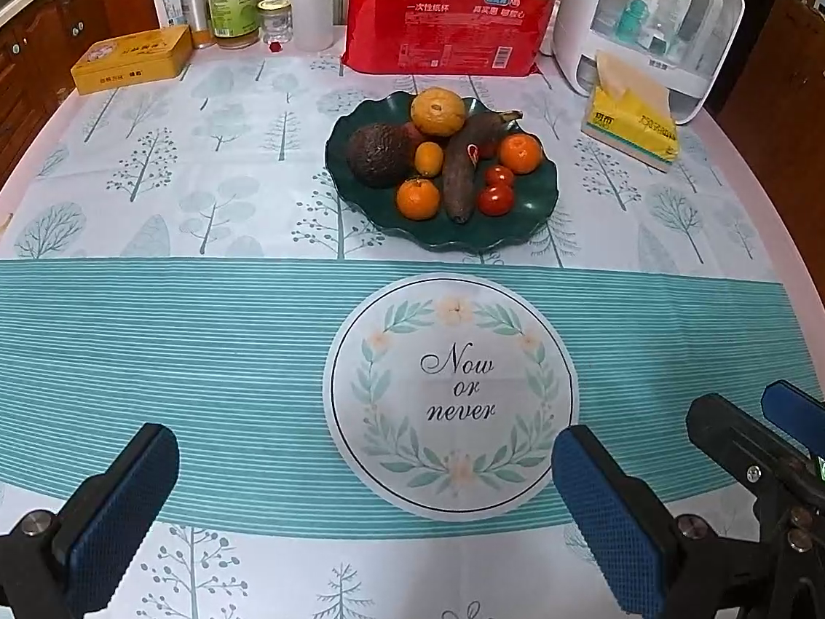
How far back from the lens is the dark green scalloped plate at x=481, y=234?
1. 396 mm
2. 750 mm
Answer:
1
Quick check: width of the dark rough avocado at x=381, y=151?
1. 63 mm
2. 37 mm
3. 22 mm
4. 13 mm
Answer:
1
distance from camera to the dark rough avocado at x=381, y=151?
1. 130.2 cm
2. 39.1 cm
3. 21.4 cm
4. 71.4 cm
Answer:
2
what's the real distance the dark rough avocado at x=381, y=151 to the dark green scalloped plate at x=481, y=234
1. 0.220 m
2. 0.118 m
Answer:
2
